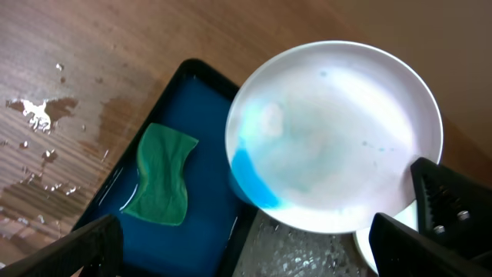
Prompt: To slide the green sponge at (161, 176) toward the centre of the photo, which side of it should you push on, left or right? Return JSON.
Response: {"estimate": "left"}

Prompt: Splitting the image down the middle, would the right piece hold less or more of the green sponge at (161, 176) than the left piece? Return JSON.
Response: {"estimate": "less"}

